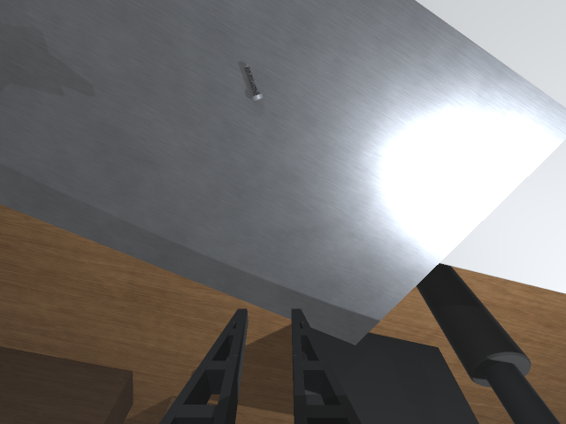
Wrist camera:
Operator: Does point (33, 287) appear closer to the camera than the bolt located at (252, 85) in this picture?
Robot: no
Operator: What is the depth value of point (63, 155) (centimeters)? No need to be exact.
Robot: 30cm
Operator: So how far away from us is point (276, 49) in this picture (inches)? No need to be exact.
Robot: 9in
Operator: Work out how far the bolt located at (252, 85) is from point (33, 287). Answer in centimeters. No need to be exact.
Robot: 168cm
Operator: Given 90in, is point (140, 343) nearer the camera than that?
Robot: yes
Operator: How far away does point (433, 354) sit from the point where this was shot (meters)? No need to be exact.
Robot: 1.32m
